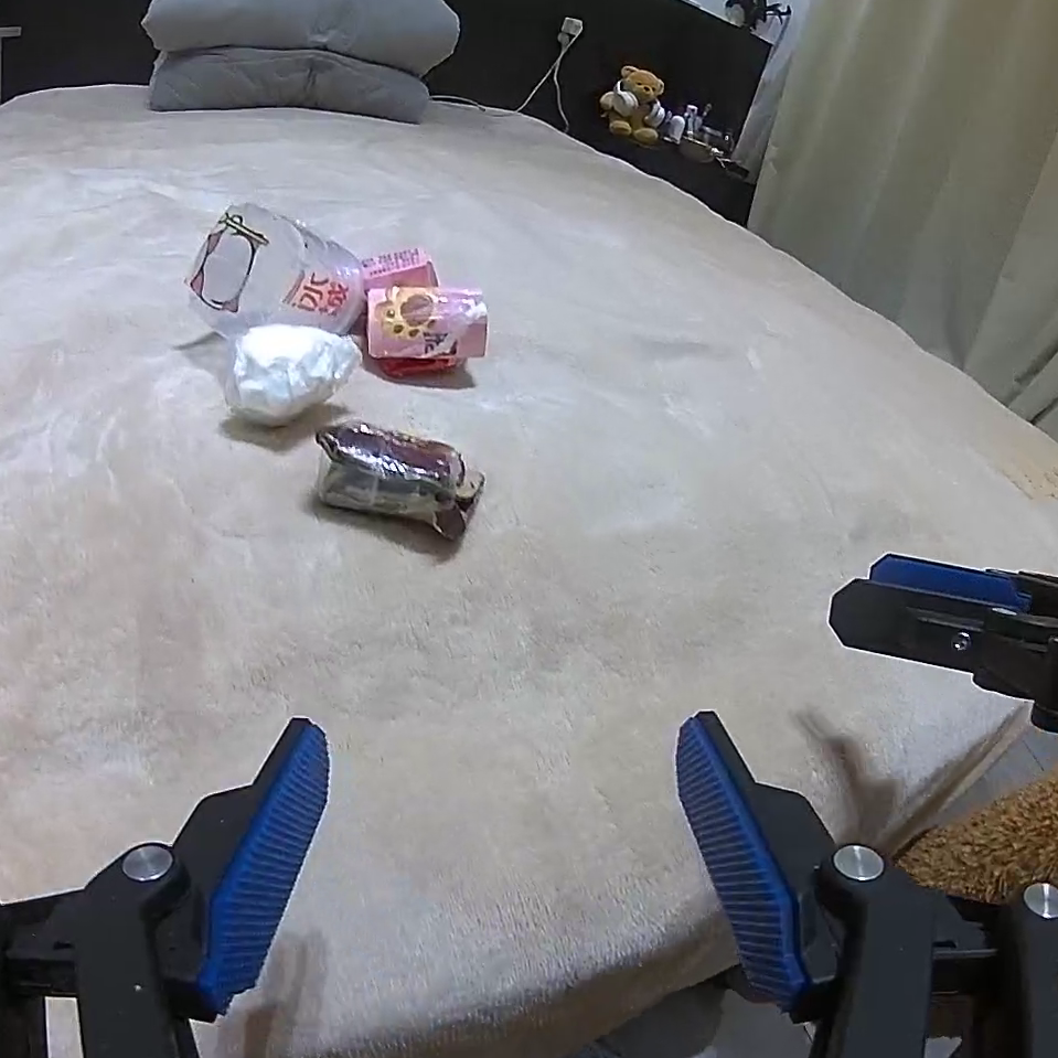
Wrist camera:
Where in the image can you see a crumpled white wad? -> (x=289, y=373)
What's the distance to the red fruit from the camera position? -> This image doesn't seem to have a red fruit in it.
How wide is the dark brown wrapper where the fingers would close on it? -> 3.3 centimeters
